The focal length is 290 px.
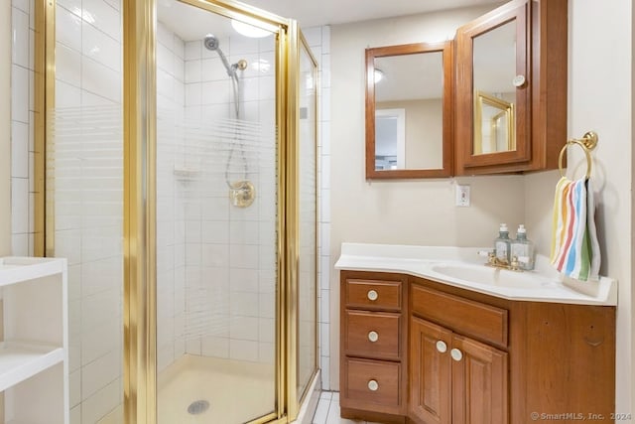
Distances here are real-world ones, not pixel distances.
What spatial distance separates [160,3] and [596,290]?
1.88 meters

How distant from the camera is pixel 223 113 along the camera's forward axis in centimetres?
135

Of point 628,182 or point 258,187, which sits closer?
point 628,182

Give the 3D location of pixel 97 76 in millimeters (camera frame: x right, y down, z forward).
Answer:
(-852, -523, 1124)

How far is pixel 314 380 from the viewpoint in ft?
5.65

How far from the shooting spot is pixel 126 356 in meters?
1.00

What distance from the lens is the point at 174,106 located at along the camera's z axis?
1201 millimetres

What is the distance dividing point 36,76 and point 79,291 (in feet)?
2.65

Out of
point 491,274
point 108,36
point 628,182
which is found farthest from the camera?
point 491,274

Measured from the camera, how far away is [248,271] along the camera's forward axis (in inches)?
57.5

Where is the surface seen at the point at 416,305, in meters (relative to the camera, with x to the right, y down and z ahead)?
(0.48, 0.46, 1.42)

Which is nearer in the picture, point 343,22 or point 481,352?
point 481,352

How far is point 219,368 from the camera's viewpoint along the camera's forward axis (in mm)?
1410

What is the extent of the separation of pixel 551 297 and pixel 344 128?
1.32 metres

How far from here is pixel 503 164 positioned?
1.38m

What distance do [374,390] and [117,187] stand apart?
1499 mm

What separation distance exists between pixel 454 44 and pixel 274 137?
1.15 m

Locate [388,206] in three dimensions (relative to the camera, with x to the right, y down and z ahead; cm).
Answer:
(43, -4, 177)

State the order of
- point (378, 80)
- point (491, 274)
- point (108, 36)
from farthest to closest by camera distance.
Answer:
point (378, 80)
point (491, 274)
point (108, 36)

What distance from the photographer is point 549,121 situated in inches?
47.9

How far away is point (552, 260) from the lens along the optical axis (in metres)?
1.15

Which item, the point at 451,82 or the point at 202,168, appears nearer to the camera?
the point at 202,168

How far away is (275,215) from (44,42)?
1072 millimetres
